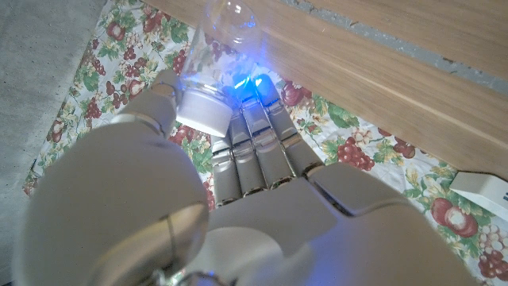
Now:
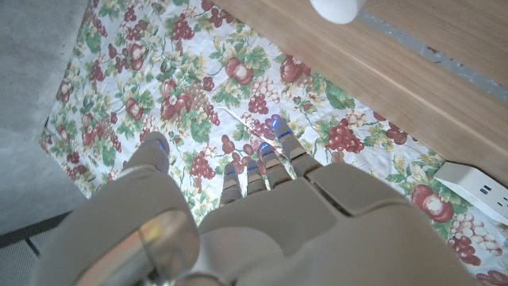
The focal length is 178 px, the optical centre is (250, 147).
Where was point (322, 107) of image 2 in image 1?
[327, 127]
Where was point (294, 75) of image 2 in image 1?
[295, 98]
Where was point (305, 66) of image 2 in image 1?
[305, 89]
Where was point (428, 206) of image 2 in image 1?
[450, 221]
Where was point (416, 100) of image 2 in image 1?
[427, 112]
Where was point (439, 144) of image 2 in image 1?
[450, 154]
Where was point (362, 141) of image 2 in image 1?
[371, 157]
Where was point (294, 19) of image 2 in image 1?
[298, 45]
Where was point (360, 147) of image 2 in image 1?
[371, 164]
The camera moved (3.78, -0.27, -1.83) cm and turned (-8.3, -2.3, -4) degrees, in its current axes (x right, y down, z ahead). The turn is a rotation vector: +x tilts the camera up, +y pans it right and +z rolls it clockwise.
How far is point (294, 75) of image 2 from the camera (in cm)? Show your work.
Match in image 1: (295, 98)
Lens distortion: small, but non-square pixels can throw off triangulation
Estimated depth ≈ 49.3 cm
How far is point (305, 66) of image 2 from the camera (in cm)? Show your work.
Match in image 1: (305, 89)
Lens distortion: small, but non-square pixels can throw off triangulation
Estimated depth ≈ 48.8 cm
